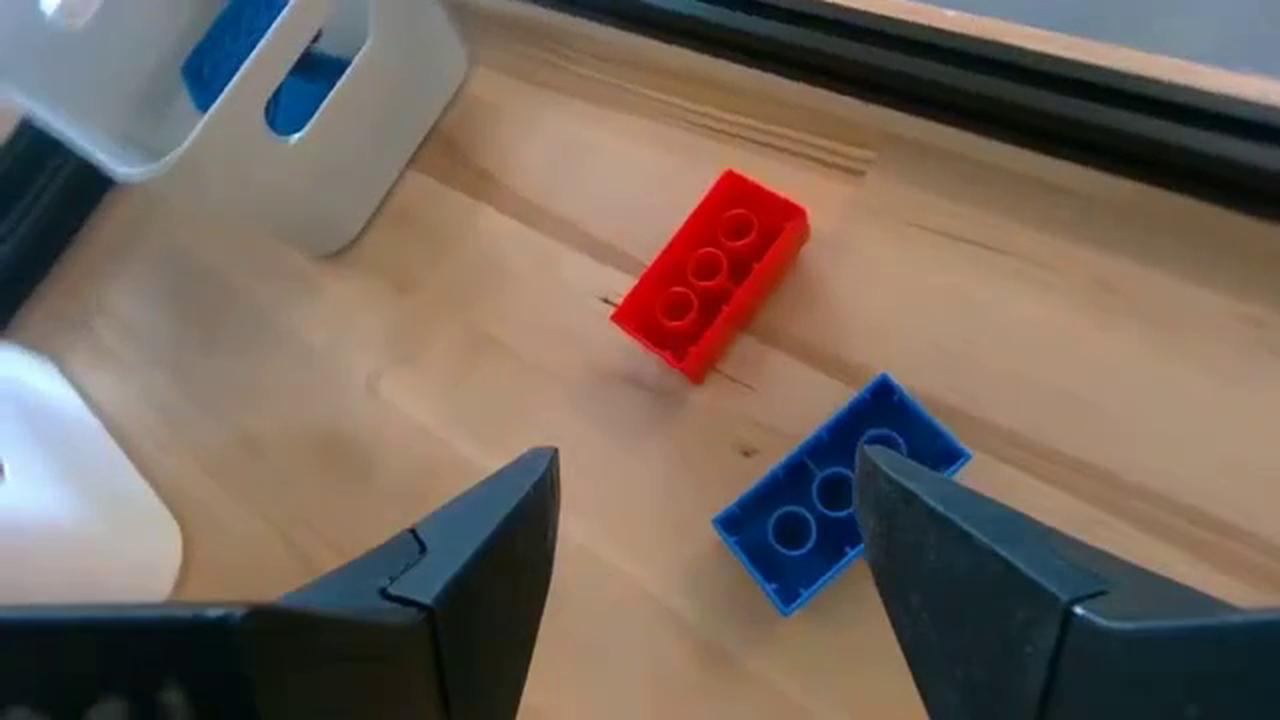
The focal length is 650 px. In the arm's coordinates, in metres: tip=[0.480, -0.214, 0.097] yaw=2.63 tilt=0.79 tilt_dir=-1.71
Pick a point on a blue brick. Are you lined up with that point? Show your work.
Blue brick: pixel (837, 491)
Where the gripper would land if lowered straight down: (787, 522)
Error right in the picture: about 0.014 m
Error up in the picture: about 0.008 m
Picture right, in the arm's axes = (cos(yaw), sin(yaw)) = (cos(2.63), sin(2.63)) = (-0.872, 0.490)
Picture up, in the arm's axes = (-sin(yaw), cos(yaw)) = (-0.490, -0.872)
Move = error right * picture right + error up * picture up = 0.014 * (-0.872, 0.490) + 0.008 * (-0.490, -0.872) = (-0.016, 0.000) m
Goal = tip + move = (0.480, -0.214) + (-0.016, 0.000) = (0.464, -0.214) m
Distance to move = sqrt((-0.016)^2 + 0.000^2) = 0.016 m
Lined up (within 0.02 m)? 0.016 < 0.02, so yes
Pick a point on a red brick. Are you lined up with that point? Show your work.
Red brick: pixel (709, 269)
Where the gripper would land if lowered straight down: (787, 522)
Error right in the picture: about -0.019 m
Error up in the picture: about 0.080 m
Picture right, in the arm's axes = (cos(yaw), sin(yaw)) = (cos(2.63), sin(2.63)) = (-0.872, 0.490)
Picture up, in the arm's axes = (-sin(yaw), cos(yaw)) = (-0.490, -0.872)
Move = error right * picture right + error up * picture up = -0.019 * (-0.872, 0.490) + 0.080 * (-0.490, -0.872) = (-0.023, -0.079) m
Goal = tip + move = (0.480, -0.214) + (-0.023, -0.079) = (0.457, -0.293) m
Distance to move = sqrt((-0.023)^2 + (-0.079)^2) = 0.082 m
Lined up (within 0.02 m)? 0.082 >= 0.02, so no
